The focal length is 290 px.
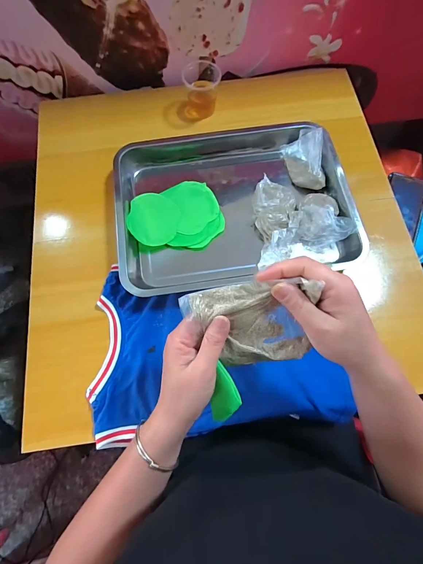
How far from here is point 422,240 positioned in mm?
577

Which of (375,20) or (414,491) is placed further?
(375,20)

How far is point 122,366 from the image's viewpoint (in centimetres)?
39.8

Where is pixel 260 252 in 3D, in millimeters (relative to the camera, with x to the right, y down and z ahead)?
(77, -46, 451)

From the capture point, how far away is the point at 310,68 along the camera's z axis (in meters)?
0.637

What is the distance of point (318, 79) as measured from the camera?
2.040ft

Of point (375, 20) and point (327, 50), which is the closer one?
point (327, 50)

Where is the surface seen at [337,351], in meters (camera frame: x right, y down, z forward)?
(0.108, 0.059, 0.245)

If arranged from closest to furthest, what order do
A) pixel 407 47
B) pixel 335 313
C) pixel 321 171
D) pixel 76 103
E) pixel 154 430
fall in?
pixel 335 313
pixel 154 430
pixel 321 171
pixel 76 103
pixel 407 47

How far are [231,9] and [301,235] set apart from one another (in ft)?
1.400

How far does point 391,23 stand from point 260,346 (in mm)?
1440

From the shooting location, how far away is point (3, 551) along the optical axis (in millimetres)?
795

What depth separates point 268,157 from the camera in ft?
1.719

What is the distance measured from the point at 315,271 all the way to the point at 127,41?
22.64 inches

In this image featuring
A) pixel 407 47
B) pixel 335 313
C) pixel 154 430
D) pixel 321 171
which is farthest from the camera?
pixel 407 47

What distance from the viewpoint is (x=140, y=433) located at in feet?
0.898

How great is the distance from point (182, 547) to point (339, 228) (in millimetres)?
414

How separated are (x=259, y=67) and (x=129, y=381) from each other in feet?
2.207

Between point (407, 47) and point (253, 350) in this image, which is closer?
point (253, 350)

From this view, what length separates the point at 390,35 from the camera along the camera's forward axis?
1079 millimetres

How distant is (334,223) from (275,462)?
339 millimetres

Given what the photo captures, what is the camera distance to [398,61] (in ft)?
3.502

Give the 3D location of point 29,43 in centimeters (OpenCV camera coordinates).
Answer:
(-32.9, -43.2, 51.8)
